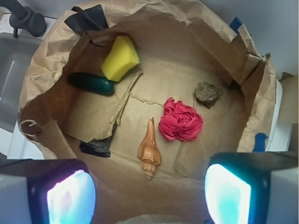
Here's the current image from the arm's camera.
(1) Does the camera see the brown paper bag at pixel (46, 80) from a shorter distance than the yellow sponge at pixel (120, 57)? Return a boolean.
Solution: True
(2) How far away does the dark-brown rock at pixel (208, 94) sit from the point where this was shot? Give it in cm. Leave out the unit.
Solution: 21.0
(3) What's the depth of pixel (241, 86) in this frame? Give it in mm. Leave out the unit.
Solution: 183
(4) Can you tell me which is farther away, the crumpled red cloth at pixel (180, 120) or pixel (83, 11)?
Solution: crumpled red cloth at pixel (180, 120)
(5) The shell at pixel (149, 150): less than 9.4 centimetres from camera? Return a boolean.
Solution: False
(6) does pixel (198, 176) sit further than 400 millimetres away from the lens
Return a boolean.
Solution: False
